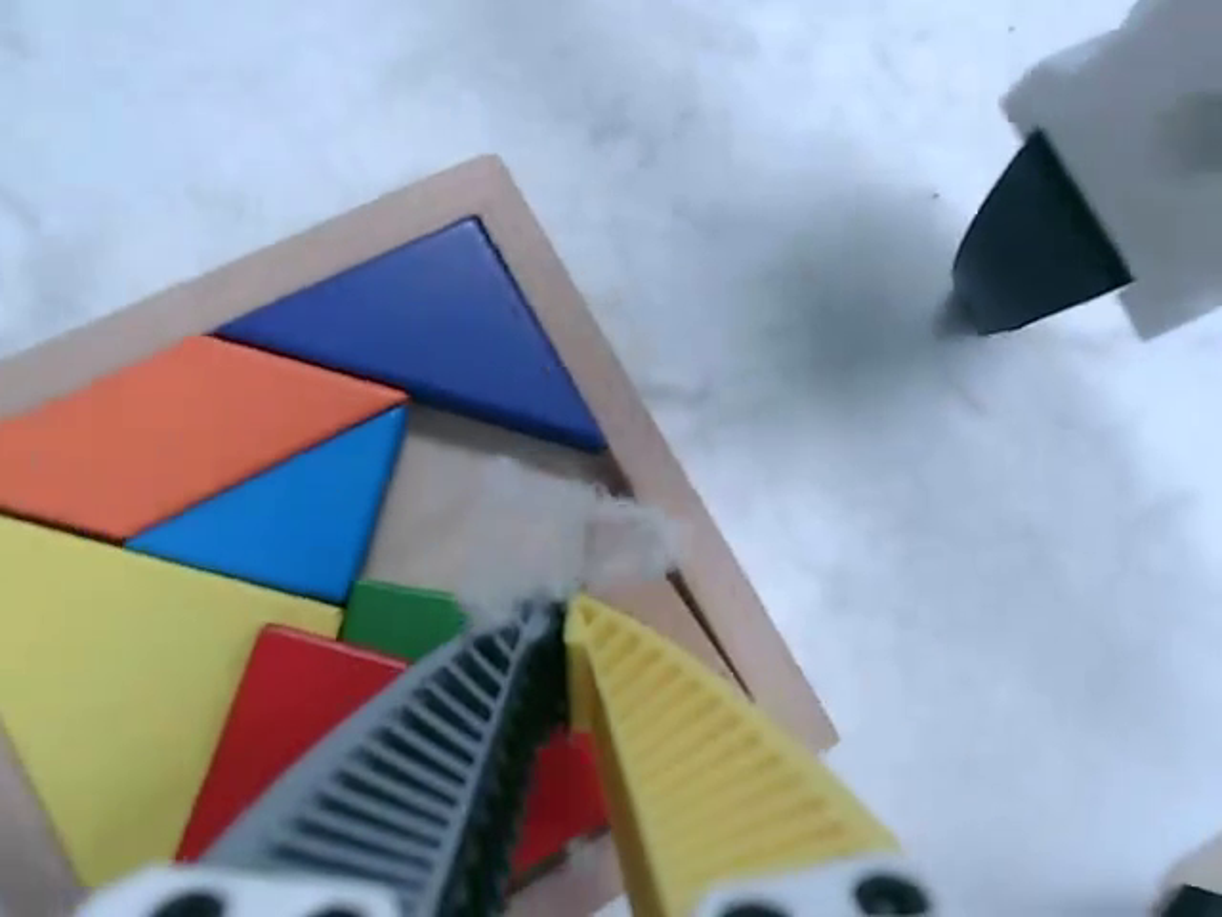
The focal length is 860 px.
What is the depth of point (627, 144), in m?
0.174
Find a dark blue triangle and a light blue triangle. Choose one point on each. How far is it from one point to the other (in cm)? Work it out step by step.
Dark blue triangle: pixel (449, 314), depth: about 15.0 cm
Light blue triangle: pixel (296, 516), depth: about 13.7 cm
Difference in the image plane: about 4.1 cm
Depth difference = 15.0 - 13.7 = 1.3 cm
Straight-line distance = sqrt(difference in the image plane^2 + depth difference^2) = sqrt(4.1^2 + 1.3^2) = 4.3 cm
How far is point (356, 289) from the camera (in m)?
0.148
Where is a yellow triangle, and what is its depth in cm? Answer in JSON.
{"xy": [117, 669], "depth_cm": 12.9}
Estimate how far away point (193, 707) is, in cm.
12.9
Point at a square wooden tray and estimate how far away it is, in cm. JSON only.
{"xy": [661, 512], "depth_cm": 15.0}
